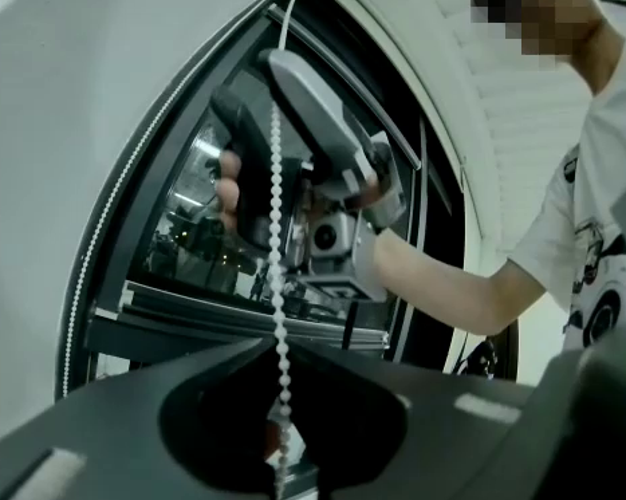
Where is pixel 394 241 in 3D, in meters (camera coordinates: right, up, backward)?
(0.087, 0.008, -0.213)

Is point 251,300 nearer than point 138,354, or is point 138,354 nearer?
point 138,354

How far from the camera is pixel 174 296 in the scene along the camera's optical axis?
0.872ft

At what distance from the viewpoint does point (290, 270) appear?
0.156 m

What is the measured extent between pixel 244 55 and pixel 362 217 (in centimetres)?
43.0

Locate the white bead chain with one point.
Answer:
(274,243)

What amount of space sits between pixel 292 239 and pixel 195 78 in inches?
13.30

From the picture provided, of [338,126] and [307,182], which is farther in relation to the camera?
[307,182]

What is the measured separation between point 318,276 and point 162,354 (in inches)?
11.44

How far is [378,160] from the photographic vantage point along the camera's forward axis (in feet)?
0.500

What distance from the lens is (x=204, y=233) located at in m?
0.301

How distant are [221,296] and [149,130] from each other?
11.42 inches

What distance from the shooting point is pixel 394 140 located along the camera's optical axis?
661 millimetres

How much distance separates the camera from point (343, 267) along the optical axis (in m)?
0.134

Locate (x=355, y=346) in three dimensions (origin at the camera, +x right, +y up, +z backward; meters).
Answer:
(0.123, -0.265, -0.536)

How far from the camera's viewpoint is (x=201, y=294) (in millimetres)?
300

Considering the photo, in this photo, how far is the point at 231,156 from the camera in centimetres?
11.6

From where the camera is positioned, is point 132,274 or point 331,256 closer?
point 331,256
